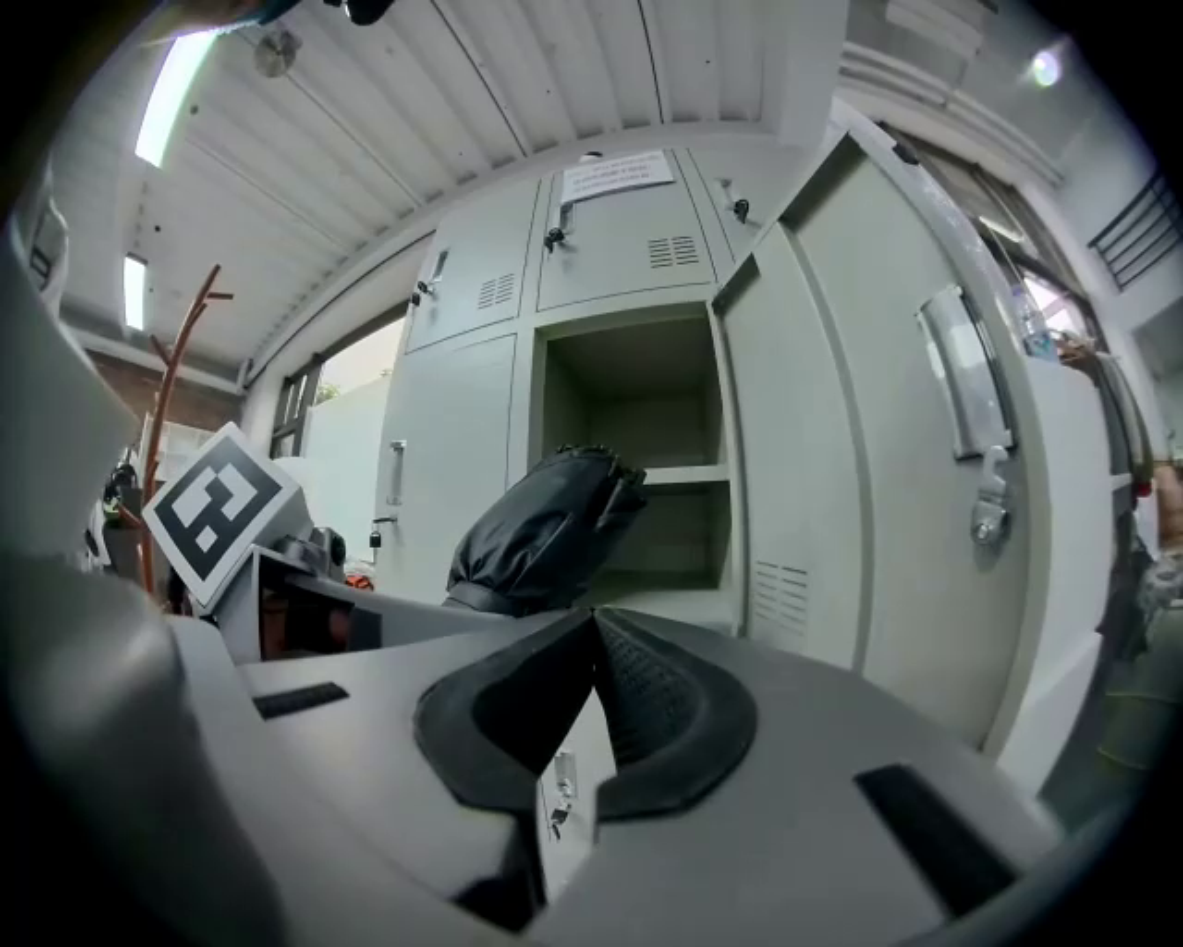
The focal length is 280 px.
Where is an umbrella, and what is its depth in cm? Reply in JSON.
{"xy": [546, 528], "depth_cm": 14.9}
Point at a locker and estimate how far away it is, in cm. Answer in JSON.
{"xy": [638, 428], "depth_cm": 74.0}
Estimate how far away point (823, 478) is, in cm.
17.2
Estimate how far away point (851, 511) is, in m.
0.147
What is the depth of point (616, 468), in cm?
18.0
